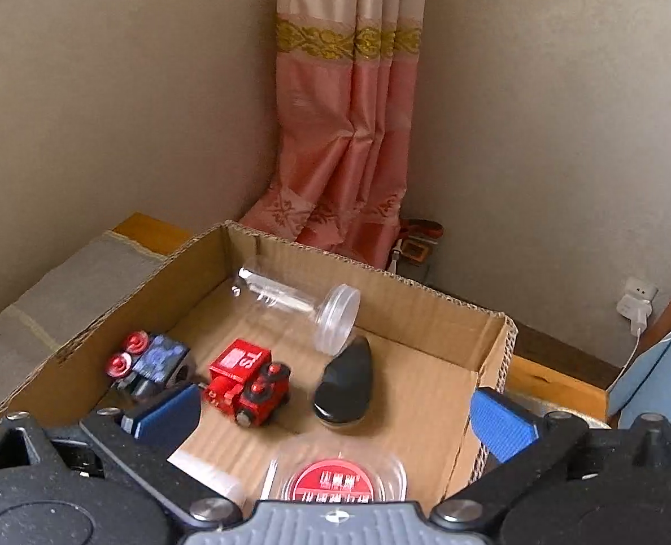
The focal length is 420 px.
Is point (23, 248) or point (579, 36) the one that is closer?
point (23, 248)

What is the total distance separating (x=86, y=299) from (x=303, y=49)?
483 millimetres

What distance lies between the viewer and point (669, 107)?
23.77 inches

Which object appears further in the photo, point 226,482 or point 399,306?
point 399,306

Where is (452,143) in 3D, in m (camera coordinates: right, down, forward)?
(0.266, -0.296, 0.907)

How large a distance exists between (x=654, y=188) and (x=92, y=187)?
1.031 metres

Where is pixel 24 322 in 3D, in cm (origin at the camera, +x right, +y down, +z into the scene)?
(-30.1, 4.5, 32.4)

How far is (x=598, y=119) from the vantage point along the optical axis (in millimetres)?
708

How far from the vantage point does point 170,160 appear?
1.908ft

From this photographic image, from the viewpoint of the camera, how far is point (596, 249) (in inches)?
33.65

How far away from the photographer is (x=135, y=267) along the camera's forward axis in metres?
0.397

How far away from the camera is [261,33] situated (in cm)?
63.2

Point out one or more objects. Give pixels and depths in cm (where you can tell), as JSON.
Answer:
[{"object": "box", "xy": [442, 310], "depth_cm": 30.5}, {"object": "white cable", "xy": [629, 358]}, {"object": "red-lidded jar", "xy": [338, 479], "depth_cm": 20.0}]

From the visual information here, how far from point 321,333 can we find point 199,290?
120 millimetres

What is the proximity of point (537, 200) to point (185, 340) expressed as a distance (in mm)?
833

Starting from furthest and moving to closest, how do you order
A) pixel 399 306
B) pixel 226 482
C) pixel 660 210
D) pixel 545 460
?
1. pixel 660 210
2. pixel 399 306
3. pixel 226 482
4. pixel 545 460

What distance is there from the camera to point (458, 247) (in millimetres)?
1043

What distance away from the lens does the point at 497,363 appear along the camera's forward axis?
26.4cm
